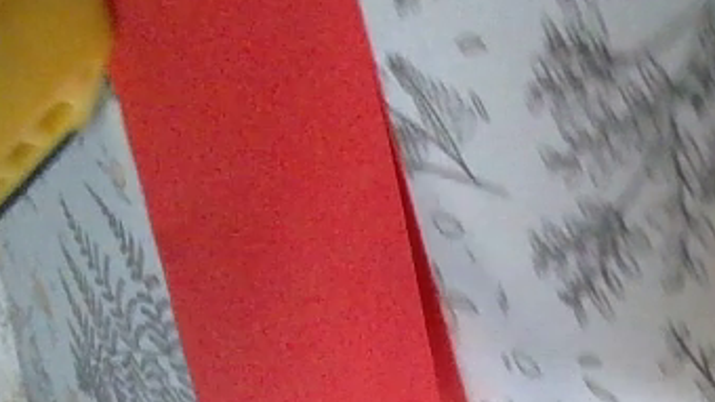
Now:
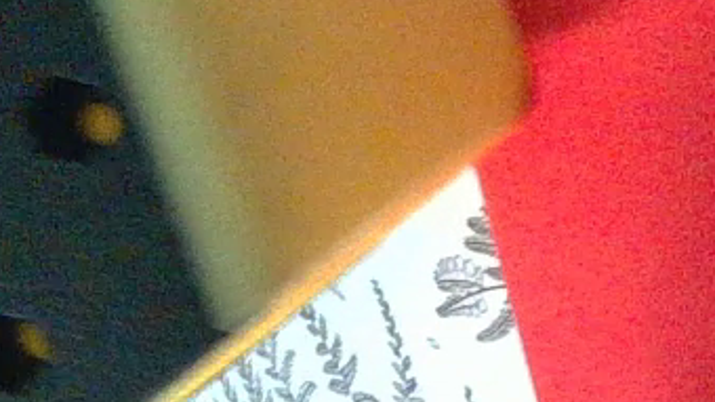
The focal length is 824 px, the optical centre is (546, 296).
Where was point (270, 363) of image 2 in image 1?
[96, 272]
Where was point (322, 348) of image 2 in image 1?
[123, 247]
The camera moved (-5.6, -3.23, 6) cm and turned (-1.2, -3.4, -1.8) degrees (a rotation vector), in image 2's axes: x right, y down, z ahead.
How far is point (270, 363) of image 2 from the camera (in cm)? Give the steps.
Match in image 1: (96, 272)
Lens distortion: small
With the camera's turn undone = (96, 272) rotated by (1.2, 3.4, 1.8) degrees = (158, 243)
Parallax in y = 243 - 363 = -120 px
Pixels from centre = 243 - 296 = -53 px
Depth = (focal length × move down - pixels from centre × move ahead) / parallax = (824 × (-3.23) - (-53) × 6) / (-120) = (-2661.52 - (-318)) / (-120) = -2343.52 / (-120) = 19.5 cm
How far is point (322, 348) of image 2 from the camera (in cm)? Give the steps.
Match in image 1: (123, 247)
Lens distortion: small
With the camera's turn undone = (123, 247) rotated by (1.2, 3.4, 1.8) degrees = (184, 219)
Parallax in x = 184 - 322 = -138 px
Pixels from centre = 184 - 546 = -362 px
Depth = (focal length × move right - pixels from centre × move ahead) / parallax = (824 × (-5.6) - (-362) × 6) / (-138) = (-4614.4 - (-2172)) / (-138) = -2442.4 / (-138) = 17.7 cm
